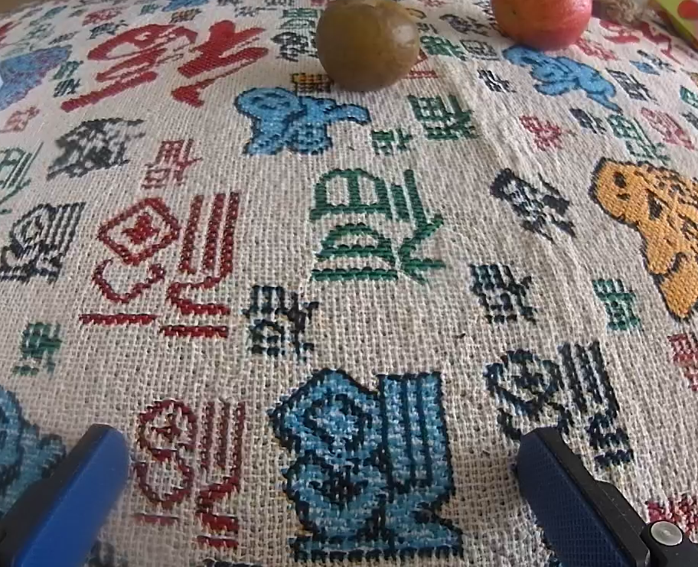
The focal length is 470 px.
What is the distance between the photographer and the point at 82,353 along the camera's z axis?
0.12 meters

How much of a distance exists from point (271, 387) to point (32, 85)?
25.5cm

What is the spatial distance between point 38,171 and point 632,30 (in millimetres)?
479

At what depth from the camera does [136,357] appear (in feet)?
0.40

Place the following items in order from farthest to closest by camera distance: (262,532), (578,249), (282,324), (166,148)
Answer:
(166,148) → (578,249) → (282,324) → (262,532)

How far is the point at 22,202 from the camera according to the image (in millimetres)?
162

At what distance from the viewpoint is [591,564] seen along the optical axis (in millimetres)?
68

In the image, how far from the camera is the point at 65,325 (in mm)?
127

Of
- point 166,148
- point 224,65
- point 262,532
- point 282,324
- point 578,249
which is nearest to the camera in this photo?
point 262,532

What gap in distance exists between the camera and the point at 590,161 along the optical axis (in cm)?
19.1

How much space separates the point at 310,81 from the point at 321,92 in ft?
0.04

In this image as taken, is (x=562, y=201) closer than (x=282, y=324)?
No

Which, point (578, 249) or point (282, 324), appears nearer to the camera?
point (282, 324)

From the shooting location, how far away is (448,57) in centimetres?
24.0

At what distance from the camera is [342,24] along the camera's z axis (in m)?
0.18

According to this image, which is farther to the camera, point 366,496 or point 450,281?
point 450,281

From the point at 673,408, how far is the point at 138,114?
0.813 ft

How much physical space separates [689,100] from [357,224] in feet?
0.94

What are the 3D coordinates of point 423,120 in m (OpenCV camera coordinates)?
(0.034, -0.072, 0.200)

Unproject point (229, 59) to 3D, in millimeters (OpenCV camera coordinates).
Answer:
(-64, -125, 235)

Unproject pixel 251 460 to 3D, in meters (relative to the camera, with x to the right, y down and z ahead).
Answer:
(-0.023, 0.043, 0.107)

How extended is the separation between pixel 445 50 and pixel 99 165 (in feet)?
0.65

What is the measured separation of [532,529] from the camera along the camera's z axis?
0.322ft
